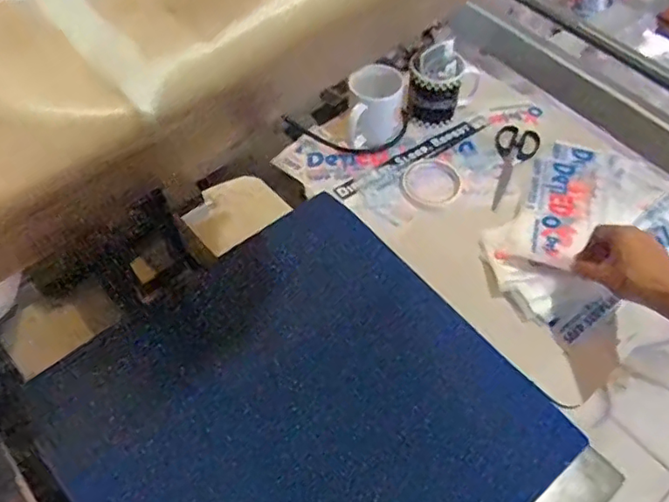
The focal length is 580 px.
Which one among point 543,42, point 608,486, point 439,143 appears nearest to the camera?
point 608,486

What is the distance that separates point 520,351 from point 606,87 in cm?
60.8

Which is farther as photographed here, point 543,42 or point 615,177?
point 543,42

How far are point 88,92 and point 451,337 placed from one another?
0.524 meters

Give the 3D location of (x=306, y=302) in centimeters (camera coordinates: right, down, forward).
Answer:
(-3.3, 6.0, 67.6)

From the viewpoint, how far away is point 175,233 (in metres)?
0.699

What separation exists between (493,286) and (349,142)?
30.4cm

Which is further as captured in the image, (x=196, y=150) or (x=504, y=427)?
(x=196, y=150)

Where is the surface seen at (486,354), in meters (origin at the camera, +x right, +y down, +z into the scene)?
(0.156, 0.107, 0.597)

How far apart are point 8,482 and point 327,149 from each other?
585mm

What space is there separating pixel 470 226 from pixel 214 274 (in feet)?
1.168

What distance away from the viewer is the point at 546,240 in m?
0.758

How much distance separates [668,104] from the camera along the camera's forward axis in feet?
3.174

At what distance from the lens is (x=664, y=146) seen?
1.049m

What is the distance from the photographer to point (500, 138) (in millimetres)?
913

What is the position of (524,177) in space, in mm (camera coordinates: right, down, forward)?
(277, -106, 846)

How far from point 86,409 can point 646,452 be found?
1.232m

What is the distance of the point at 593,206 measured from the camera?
78.5 cm

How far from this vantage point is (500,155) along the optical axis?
88.5cm

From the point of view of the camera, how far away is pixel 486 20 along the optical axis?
1219mm

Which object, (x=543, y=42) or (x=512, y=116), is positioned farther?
(x=543, y=42)

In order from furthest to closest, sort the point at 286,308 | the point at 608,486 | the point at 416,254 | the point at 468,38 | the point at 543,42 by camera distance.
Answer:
the point at 468,38
the point at 543,42
the point at 416,254
the point at 286,308
the point at 608,486

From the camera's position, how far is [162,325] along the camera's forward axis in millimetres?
692
